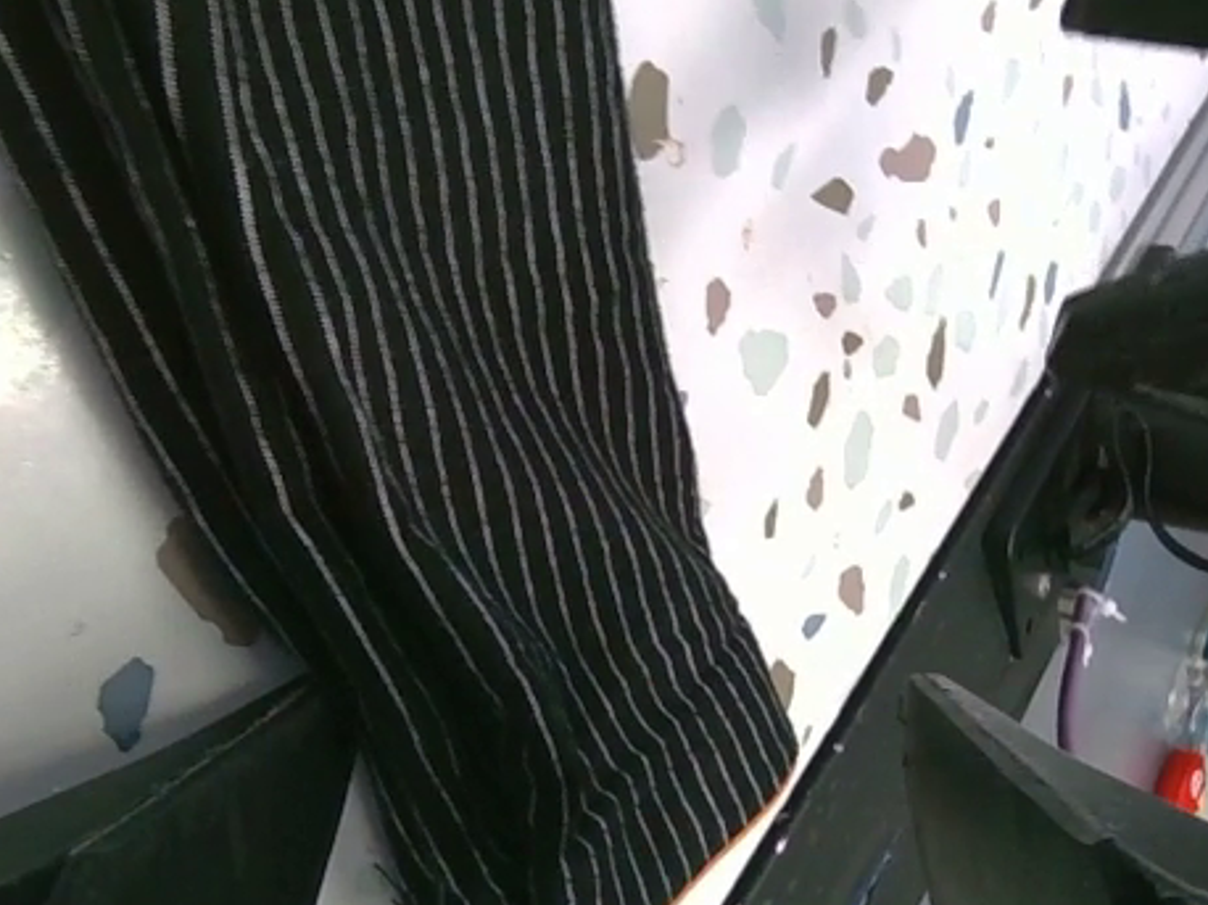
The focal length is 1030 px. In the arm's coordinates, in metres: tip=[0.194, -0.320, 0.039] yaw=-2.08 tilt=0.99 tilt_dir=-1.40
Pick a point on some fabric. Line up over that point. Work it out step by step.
Fabric: at (312, 122)
Spot straight below the gripper: (567, 674)
Error right in the picture ≈ -0.028 m
Error up in the picture ≈ 0.076 m
Picture right, in the arm's axes = (cos(yaw), sin(yaw)) = (cos(-2.08), sin(-2.08)) = (-0.487, -0.873)
Picture up, in the arm's axes = (-sin(yaw), cos(yaw)) = (0.873, -0.487)
Move = error right × picture right + error up × picture up = -0.028 × (-0.487, -0.873) + 0.076 × (0.873, -0.487) = (0.080, -0.013) m
Target = tip + move = (0.194, -0.320) + (0.080, -0.013) = (0.274, -0.333) m
Length of the move = √(0.080² + (-0.013)²) = 0.081 m
Lined up before the move (within 0.02 m)? 0.081 ≥ 0.02, so no
